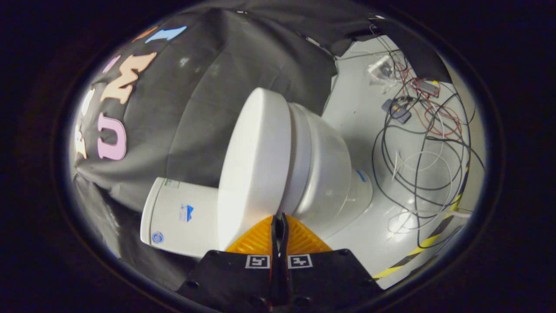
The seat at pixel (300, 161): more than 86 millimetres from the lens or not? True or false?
true
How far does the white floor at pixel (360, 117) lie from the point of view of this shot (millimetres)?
508
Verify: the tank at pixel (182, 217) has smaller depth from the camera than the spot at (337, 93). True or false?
true
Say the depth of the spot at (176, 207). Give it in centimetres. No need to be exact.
36
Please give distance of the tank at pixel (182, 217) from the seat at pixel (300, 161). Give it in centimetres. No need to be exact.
45
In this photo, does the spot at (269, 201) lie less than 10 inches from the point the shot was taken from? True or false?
true
